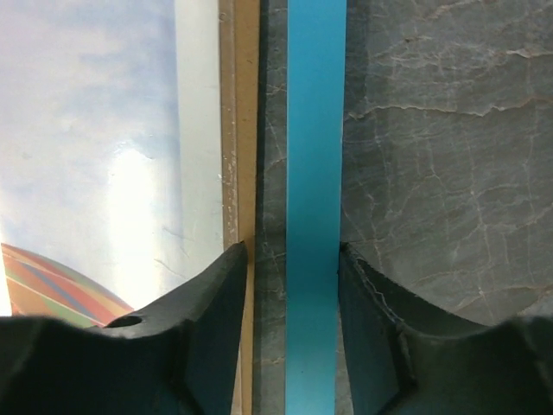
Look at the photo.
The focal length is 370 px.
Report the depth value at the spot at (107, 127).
6.1 inches
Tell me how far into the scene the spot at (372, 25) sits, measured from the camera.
5.7 inches
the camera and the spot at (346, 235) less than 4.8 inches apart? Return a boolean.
False
